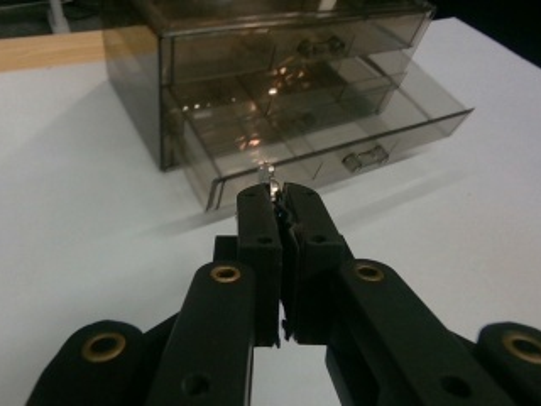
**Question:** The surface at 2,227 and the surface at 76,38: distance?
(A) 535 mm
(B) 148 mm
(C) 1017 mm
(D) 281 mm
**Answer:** D

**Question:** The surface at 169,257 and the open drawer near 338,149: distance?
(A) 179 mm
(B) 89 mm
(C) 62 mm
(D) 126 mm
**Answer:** D

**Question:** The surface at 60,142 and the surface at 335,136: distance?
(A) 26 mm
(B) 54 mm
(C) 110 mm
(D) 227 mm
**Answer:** D

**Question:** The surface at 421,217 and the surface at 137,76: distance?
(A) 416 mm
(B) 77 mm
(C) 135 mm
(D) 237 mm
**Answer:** D

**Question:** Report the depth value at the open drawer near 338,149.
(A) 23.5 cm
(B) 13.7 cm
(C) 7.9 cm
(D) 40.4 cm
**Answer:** A

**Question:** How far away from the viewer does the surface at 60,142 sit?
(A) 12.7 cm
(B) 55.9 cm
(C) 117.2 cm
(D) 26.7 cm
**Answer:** D

